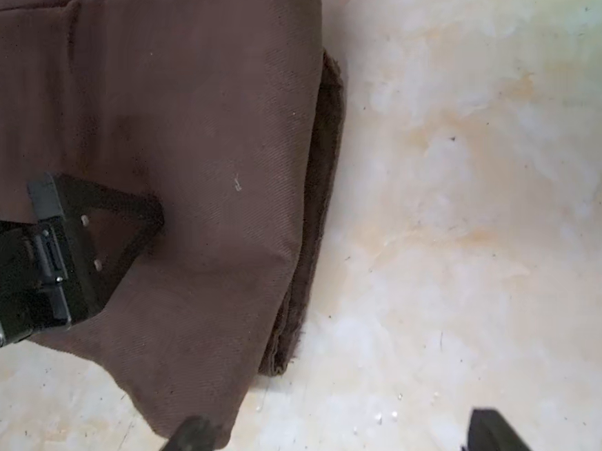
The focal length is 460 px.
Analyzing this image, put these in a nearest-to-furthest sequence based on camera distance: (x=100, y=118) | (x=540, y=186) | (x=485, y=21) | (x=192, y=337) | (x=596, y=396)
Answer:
(x=596, y=396), (x=540, y=186), (x=485, y=21), (x=192, y=337), (x=100, y=118)

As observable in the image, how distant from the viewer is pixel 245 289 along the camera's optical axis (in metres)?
0.264

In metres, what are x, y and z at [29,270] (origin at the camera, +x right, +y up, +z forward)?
(-0.128, -0.019, 0.231)

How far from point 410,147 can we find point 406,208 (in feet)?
0.105

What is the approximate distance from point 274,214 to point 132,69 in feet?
0.503

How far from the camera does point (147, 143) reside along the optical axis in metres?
0.310

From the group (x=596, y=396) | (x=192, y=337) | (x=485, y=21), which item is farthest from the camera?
(x=192, y=337)

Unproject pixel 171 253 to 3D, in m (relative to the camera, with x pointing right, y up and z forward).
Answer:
(-0.080, -0.015, 0.298)

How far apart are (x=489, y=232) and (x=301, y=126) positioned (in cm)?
11.0

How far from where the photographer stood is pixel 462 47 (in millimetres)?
241

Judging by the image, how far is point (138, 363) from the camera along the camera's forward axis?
296 mm

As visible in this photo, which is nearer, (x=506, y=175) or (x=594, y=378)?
(x=594, y=378)

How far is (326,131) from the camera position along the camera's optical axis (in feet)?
0.889

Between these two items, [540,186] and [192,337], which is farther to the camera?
[192,337]

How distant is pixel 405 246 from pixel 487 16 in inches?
4.89

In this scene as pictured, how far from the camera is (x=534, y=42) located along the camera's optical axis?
22.4 cm

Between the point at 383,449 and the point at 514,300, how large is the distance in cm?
9.2

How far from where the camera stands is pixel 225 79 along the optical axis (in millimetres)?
269

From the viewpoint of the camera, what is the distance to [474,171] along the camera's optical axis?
0.228 meters

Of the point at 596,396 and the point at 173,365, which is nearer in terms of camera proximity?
the point at 596,396

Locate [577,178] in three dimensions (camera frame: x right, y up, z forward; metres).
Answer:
(0.128, 0.021, 0.205)

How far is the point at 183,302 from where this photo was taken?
285 mm

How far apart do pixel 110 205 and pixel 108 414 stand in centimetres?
14.0
